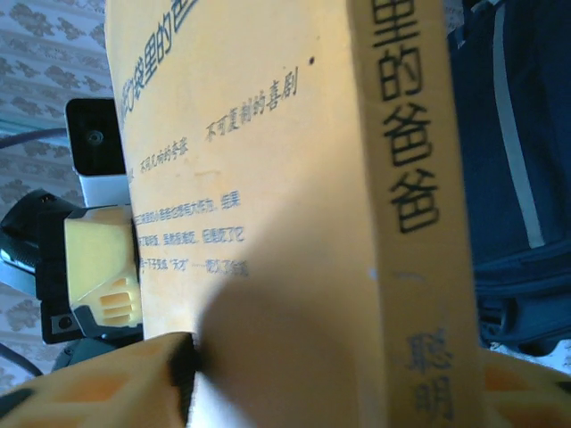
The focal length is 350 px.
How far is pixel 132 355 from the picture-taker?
7.6 cm

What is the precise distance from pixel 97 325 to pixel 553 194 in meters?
0.283

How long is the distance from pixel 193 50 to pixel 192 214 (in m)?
0.037

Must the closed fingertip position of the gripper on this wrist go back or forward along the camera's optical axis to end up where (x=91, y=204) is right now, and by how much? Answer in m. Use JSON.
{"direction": "forward", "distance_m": 0.102}

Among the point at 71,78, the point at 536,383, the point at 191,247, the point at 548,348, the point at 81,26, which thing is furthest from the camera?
the point at 71,78

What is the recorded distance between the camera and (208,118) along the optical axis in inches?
2.90

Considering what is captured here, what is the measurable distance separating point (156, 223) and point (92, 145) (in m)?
0.110

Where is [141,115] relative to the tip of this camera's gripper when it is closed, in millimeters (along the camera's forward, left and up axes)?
(14, 46, 66)

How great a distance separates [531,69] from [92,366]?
0.336 m

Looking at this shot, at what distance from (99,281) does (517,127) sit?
0.301 meters

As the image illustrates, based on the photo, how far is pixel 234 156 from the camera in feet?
0.221

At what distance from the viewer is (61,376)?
0.067 m

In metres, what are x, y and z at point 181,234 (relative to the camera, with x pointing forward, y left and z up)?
(0.091, 0.028, -0.005)

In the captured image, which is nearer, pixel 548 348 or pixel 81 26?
pixel 548 348

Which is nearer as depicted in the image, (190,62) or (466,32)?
(190,62)

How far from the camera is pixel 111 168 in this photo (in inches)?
7.54

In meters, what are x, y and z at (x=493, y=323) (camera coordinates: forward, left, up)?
(0.306, -0.183, -0.097)

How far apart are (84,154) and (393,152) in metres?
0.187

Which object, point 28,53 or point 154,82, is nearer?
point 154,82

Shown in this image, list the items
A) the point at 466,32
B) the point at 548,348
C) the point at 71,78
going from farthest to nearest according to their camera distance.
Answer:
1. the point at 71,78
2. the point at 466,32
3. the point at 548,348

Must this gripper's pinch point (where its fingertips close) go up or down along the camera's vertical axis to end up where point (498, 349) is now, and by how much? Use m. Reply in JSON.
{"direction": "down", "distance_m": 0.093}

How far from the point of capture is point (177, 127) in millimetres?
87

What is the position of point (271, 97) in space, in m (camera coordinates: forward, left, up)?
(0.057, 0.003, 0.019)

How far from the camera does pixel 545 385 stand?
6.1 centimetres

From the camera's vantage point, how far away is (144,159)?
0.357 ft

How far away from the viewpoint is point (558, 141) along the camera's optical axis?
238 mm

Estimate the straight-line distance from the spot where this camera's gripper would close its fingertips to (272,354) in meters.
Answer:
0.030
